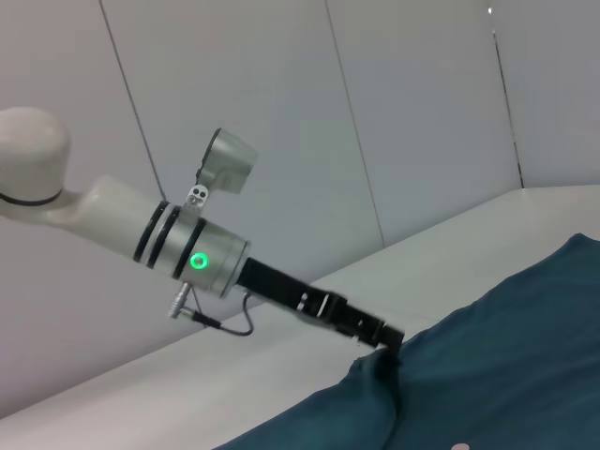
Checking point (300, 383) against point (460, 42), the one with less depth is point (300, 383).
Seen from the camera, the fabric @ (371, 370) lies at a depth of 0.589 m.
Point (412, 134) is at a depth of 1.145 m.
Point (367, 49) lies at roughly 1.085 m from the camera.
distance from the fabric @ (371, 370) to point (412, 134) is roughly 0.666 m
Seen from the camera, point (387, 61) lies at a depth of 1.108 m.
